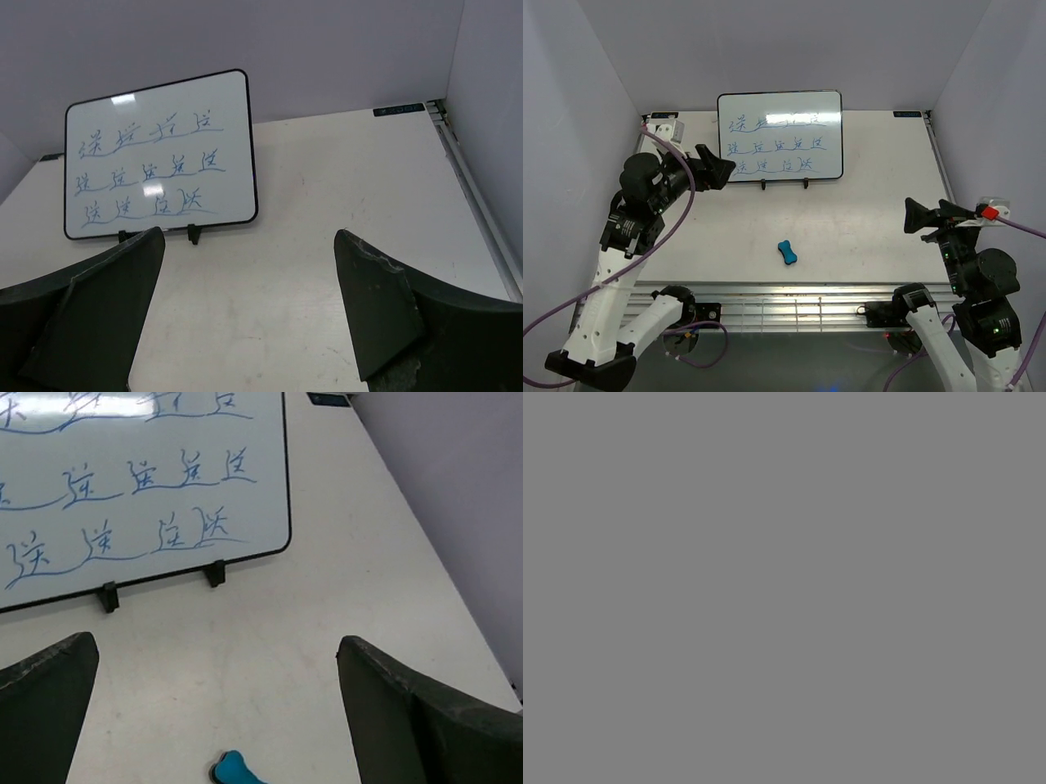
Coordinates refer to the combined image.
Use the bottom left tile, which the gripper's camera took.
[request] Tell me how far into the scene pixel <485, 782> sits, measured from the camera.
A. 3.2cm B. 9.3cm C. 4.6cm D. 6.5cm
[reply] D
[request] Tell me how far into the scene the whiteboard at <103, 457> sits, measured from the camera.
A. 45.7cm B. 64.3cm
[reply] A
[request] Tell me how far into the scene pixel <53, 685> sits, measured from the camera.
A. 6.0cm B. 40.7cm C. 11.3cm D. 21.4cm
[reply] C
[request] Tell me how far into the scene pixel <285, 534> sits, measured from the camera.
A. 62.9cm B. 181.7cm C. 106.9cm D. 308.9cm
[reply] A
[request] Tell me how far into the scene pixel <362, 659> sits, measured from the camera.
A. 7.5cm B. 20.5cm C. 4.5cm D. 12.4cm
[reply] D
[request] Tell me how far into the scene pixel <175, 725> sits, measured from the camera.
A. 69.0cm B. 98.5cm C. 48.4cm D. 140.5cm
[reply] C
